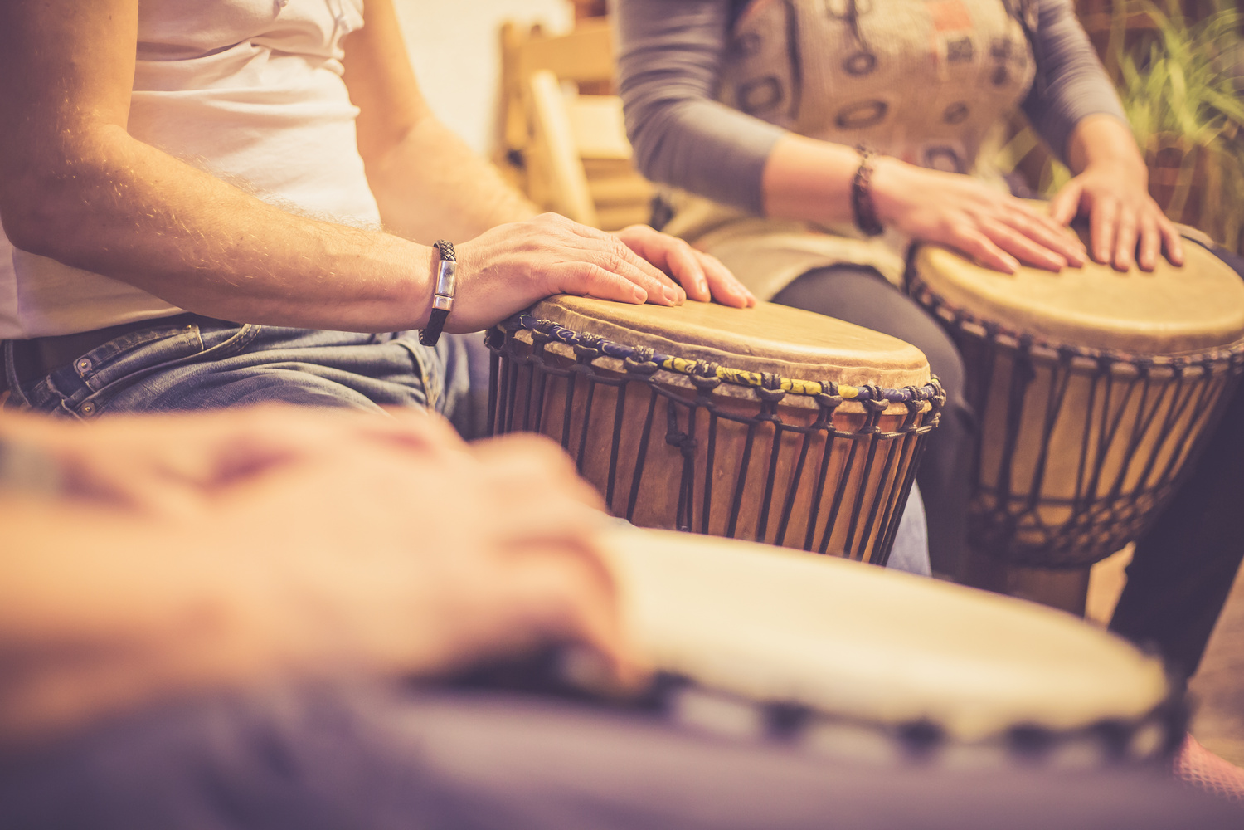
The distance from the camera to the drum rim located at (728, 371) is sixty centimetres.
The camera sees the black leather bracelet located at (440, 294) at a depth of sixty-four centimetres.
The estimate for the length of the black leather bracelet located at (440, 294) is seven centimetres.
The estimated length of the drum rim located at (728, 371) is twenty-eight centimetres.
